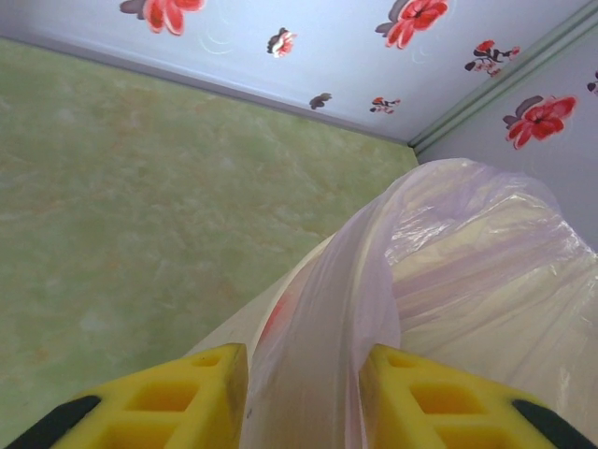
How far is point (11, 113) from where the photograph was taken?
35.3 cm

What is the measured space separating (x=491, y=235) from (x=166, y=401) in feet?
0.538

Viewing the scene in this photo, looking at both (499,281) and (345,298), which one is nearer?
(345,298)

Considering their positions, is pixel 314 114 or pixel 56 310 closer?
pixel 56 310

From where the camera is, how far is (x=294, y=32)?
49.6 cm

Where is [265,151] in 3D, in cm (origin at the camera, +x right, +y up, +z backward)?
(-4.8, 10.6, -53.4)

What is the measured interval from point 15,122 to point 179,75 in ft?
0.700

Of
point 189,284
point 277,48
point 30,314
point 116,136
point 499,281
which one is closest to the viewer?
point 499,281

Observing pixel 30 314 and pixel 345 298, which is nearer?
pixel 345 298

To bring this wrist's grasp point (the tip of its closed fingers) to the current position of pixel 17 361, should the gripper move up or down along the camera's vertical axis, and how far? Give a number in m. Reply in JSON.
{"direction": "down", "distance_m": 0.074}

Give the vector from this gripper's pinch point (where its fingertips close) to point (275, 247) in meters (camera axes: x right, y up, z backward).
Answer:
(-0.031, 0.000, -0.370)

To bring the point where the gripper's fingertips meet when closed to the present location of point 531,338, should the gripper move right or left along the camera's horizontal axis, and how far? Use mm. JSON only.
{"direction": "right", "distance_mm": 133}

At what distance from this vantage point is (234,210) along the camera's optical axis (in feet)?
1.489

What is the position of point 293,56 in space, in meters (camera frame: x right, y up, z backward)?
(-0.008, 0.244, -0.534)

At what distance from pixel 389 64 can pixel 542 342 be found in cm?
50.7

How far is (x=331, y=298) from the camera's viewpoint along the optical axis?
0.098m

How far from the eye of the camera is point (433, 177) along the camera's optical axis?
0.471 ft

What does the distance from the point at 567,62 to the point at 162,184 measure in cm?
69.7

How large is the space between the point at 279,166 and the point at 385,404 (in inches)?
19.17

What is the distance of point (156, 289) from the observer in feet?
1.175

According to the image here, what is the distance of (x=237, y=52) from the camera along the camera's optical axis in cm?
50.1

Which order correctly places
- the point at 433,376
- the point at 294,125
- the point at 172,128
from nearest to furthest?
the point at 433,376
the point at 172,128
the point at 294,125

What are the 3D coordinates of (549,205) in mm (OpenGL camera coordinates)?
(127, 10, -184)

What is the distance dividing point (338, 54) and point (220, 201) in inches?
11.64

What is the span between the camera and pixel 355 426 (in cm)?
7.9

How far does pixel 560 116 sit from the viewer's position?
637 mm

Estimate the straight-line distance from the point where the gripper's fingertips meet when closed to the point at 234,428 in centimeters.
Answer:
2.6
